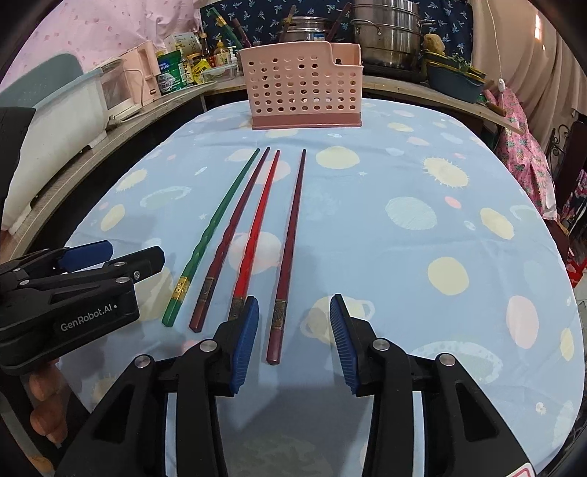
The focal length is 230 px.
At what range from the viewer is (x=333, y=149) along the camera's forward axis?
0.877 feet

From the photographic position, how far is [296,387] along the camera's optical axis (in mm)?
107

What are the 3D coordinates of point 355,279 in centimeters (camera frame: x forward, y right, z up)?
(14.9, 4.1, -2.2)

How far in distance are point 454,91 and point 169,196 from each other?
0.86 meters

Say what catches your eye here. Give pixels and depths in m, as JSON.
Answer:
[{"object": "red chopstick", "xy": [257, 224], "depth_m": 0.190}, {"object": "dark brown chopstick", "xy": [290, 242], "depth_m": 0.174}, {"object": "pink utensil caddy", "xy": [304, 87], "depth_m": 0.283}, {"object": "cloth-covered counter", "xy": [440, 183], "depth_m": 0.211}, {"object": "maroon chopstick", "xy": [234, 228], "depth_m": 0.189}]

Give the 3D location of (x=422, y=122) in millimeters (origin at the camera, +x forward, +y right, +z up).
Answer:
(351, 252, 247)

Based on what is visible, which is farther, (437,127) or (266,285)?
(437,127)

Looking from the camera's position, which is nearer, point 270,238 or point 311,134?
point 270,238

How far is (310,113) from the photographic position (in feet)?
1.03

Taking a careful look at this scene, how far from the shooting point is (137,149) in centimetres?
50.9

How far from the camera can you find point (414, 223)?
0.18m

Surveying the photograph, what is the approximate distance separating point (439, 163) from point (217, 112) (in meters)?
0.50

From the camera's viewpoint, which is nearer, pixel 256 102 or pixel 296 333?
pixel 296 333

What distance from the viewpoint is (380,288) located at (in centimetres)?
14.2

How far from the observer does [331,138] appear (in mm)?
291

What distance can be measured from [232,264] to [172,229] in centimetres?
8.7

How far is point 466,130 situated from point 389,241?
0.44m

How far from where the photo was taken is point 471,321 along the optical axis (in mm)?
114
